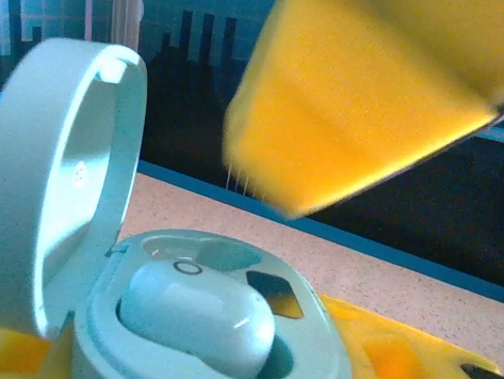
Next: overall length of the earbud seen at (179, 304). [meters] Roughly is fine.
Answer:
0.02 m
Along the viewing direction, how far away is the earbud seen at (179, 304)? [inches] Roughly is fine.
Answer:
2 in
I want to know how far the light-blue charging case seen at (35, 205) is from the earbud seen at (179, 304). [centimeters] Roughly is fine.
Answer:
2 cm
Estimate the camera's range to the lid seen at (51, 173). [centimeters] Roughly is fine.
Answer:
4 cm
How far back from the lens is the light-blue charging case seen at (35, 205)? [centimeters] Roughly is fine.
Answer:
4 cm
